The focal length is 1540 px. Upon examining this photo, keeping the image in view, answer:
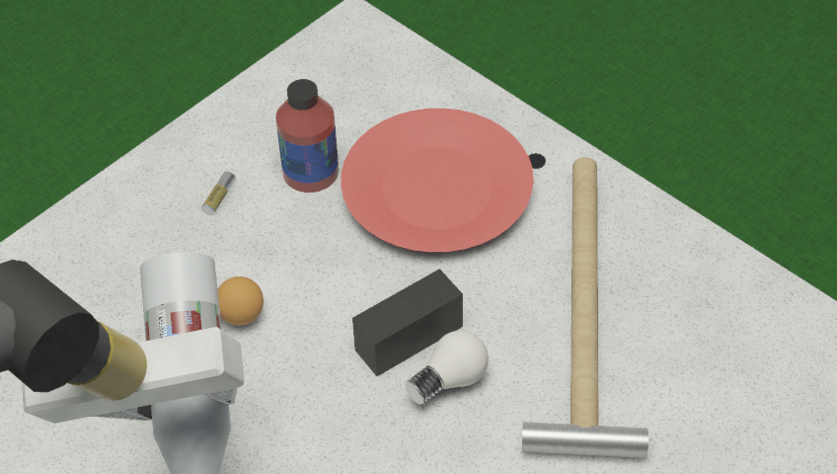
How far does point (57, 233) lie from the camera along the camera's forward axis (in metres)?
1.543

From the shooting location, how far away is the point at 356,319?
4.609ft

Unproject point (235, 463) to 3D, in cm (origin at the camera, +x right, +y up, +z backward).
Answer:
(-16.2, -20.1, -137.0)

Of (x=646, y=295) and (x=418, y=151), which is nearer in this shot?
(x=646, y=295)

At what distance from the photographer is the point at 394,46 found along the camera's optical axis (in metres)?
1.706

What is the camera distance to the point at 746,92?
2559 millimetres

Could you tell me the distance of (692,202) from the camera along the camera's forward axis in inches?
94.77

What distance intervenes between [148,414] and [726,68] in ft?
5.344

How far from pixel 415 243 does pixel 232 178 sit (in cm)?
20.8

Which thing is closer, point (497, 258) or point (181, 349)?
point (181, 349)

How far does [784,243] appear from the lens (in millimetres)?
2352

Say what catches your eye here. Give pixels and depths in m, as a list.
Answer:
- plate (436, 180): 1.574 m
- bottle (307, 138): 1.510 m

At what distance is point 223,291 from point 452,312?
0.214 metres

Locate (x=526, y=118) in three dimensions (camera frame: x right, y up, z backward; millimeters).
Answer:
(114, 125, -1633)

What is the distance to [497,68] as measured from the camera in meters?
2.604

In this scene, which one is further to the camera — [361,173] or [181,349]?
[361,173]

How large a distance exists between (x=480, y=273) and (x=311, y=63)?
34.4 centimetres

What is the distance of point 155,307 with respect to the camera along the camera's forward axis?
3.961ft
